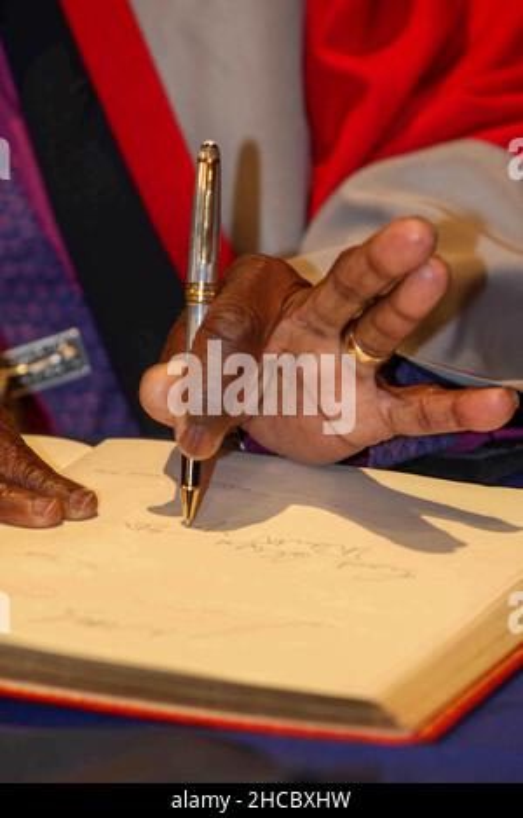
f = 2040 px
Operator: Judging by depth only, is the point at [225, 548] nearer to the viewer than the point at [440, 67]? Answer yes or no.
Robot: Yes
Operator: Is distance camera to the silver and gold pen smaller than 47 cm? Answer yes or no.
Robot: No
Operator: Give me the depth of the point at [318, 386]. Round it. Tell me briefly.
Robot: I'd estimate 75 cm.
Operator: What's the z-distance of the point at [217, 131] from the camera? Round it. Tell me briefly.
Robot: Somewhere near 95 cm.
